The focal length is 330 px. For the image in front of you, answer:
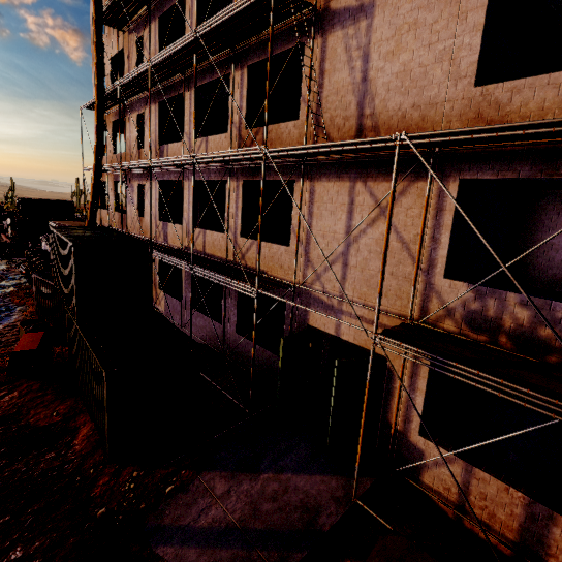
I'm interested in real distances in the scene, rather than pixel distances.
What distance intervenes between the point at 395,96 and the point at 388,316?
5.43m

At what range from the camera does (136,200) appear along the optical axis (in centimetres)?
2102

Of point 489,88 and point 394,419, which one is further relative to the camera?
point 394,419

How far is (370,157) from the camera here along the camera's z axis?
8.38m

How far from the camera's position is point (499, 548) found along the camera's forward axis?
7.08 m

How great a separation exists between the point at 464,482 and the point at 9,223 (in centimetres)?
5240

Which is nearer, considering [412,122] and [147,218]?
[412,122]

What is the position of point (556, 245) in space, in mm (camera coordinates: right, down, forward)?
(10295, -1344, 11809)

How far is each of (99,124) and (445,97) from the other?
56.8 feet

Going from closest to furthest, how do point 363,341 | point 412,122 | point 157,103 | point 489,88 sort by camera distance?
point 489,88 → point 412,122 → point 363,341 → point 157,103

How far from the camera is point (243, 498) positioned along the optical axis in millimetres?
7903

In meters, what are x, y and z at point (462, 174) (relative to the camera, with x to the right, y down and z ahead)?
(3.87, -2.29, 6.78)

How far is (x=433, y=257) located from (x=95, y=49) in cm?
1934

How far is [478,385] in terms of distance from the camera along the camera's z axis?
5.40 metres

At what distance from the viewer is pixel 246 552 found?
678cm

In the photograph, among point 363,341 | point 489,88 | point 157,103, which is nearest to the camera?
point 489,88

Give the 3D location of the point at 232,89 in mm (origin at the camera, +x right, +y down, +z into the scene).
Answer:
(-1756, -7121, 12080)

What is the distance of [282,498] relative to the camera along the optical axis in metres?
7.87

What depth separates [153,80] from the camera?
15.9 m

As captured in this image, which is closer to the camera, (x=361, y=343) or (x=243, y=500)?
(x=243, y=500)

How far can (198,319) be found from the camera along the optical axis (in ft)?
53.6

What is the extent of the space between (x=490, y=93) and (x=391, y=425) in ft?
26.4

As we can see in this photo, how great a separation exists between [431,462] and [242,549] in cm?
467
